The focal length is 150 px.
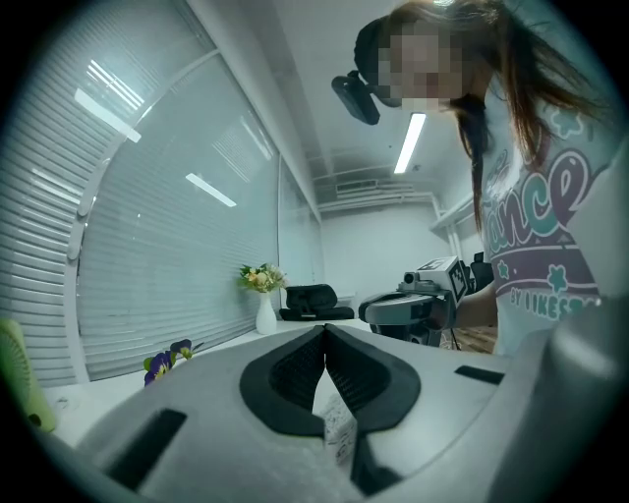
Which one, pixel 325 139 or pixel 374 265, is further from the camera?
pixel 374 265

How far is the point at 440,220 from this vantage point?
2649mm

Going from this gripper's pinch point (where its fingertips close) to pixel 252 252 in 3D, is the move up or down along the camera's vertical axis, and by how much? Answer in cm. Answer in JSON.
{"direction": "up", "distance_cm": 5.1}

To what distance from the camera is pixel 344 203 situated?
3.276 metres

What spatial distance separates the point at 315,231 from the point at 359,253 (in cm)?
114.6

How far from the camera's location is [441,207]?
2928 millimetres

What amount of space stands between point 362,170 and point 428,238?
87.98 inches

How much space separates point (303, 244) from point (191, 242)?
1.495 meters

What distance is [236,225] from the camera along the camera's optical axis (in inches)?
28.23

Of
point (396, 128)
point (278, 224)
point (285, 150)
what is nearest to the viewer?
point (278, 224)

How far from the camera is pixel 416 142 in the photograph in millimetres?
1648

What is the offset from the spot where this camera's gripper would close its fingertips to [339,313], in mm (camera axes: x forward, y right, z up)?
(730, 108, -311)

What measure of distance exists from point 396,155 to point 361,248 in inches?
85.48

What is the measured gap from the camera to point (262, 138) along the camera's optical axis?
104.1cm

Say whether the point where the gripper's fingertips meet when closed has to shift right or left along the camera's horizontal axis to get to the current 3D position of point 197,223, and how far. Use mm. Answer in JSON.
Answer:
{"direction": "left", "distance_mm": 487}

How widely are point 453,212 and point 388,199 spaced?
56.07 inches

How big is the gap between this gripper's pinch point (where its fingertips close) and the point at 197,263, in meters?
0.591

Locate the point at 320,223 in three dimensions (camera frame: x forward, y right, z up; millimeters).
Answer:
(3597, 21, 718)

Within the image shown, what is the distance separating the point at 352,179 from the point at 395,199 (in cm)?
112.0

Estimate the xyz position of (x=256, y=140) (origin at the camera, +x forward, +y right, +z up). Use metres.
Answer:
(0.930, -0.492, 0.860)

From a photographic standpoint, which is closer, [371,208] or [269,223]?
[269,223]

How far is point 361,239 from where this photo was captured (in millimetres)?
3385

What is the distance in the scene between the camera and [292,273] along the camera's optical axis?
139.7 centimetres

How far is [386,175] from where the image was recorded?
3.029 meters

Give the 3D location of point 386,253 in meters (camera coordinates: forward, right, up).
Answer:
(3.205, 1.513, -0.030)

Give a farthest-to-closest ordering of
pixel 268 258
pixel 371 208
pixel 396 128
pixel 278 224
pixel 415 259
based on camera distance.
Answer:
pixel 371 208 → pixel 415 259 → pixel 396 128 → pixel 278 224 → pixel 268 258
